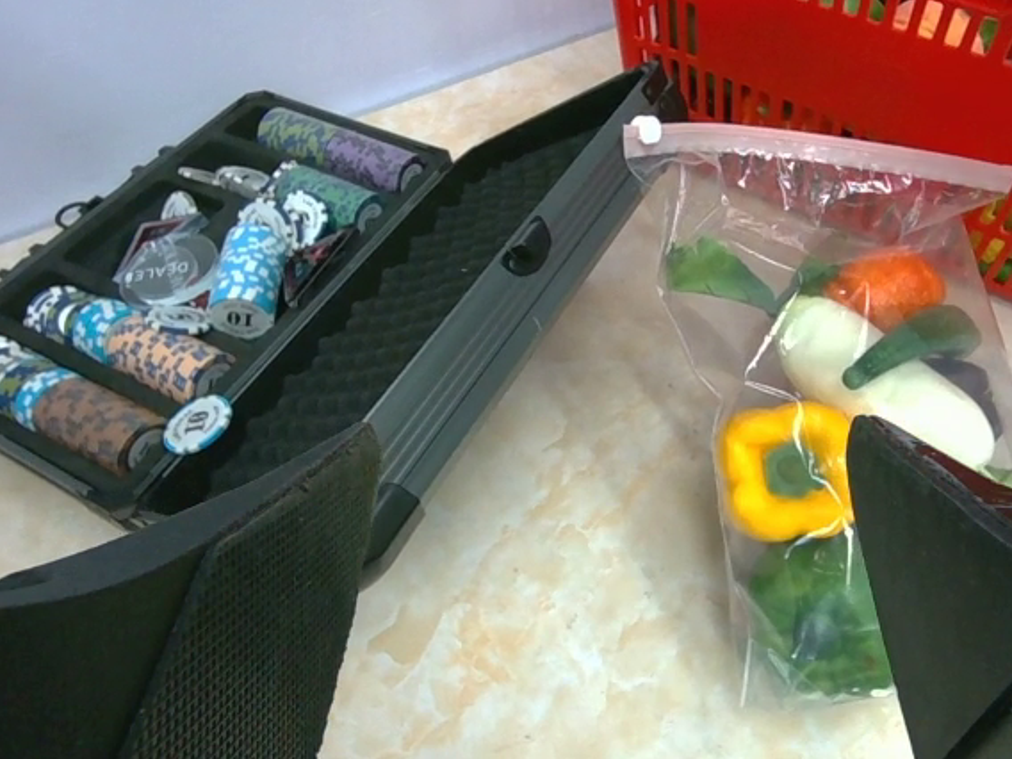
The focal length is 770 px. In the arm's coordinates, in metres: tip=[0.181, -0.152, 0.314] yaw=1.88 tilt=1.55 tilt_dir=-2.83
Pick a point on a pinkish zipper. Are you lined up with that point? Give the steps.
Pinkish zipper: pixel (822, 157)
Where the gripper would land if lowered straight down: (628, 757)
Gap right in the image ~ 0.111 m
Gap up in the image ~ 0.272 m
Image right, in the arm's axes = (cos(yaw), sin(yaw)) = (cos(1.88), sin(1.88)) = (-0.304, 0.953)
Image up, in the arm's axes = (-sin(yaw), cos(yaw)) = (-0.953, -0.304)
Move = gap right * image right + gap up * image up = 0.111 * (-0.304, 0.953) + 0.272 * (-0.953, -0.304) = (-0.293, 0.023) m
Target = tip + move = (0.181, -0.152) + (-0.293, 0.023) = (-0.112, -0.129) m
Distance to move = sqrt((-0.293)**2 + 0.023**2) = 0.294 m
Lined up (within 0.02 m)? 0.294 >= 0.02, so no
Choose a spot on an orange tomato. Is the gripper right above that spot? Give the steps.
Orange tomato: pixel (884, 285)
Where the gripper would land if lowered straight down: (628, 757)
Gap right in the image ~ 0.148 m
Gap up in the image ~ 0.221 m
Image right, in the arm's axes = (cos(yaw), sin(yaw)) = (cos(1.88), sin(1.88)) = (-0.304, 0.953)
Image up, in the arm's axes = (-sin(yaw), cos(yaw)) = (-0.953, -0.304)
Move = gap right * image right + gap up * image up = 0.148 * (-0.304, 0.953) + 0.221 * (-0.953, -0.304) = (-0.256, 0.074) m
Target = tip + move = (0.181, -0.152) + (-0.256, 0.074) = (-0.075, -0.078) m
Distance to move = sqrt((-0.256)**2 + 0.074**2) = 0.266 m
Lined up (within 0.02 m)? 0.266 >= 0.02, so no
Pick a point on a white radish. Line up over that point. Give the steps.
White radish: pixel (877, 387)
Where the gripper would land if lowered straight down: (628, 757)
Gap right in the image ~ 0.126 m
Gap up in the image ~ 0.145 m
Image right, in the arm's axes = (cos(yaw), sin(yaw)) = (cos(1.88), sin(1.88)) = (-0.304, 0.953)
Image up, in the arm's axes = (-sin(yaw), cos(yaw)) = (-0.953, -0.304)
Move = gap right * image right + gap up * image up = 0.126 * (-0.304, 0.953) + 0.145 * (-0.953, -0.304) = (-0.176, 0.076) m
Target = tip + move = (0.181, -0.152) + (-0.176, 0.076) = (0.005, -0.076) m
Distance to move = sqrt((-0.176)**2 + 0.076**2) = 0.192 m
Already lined up (within 0.02 m)? 0.192 >= 0.02, so no
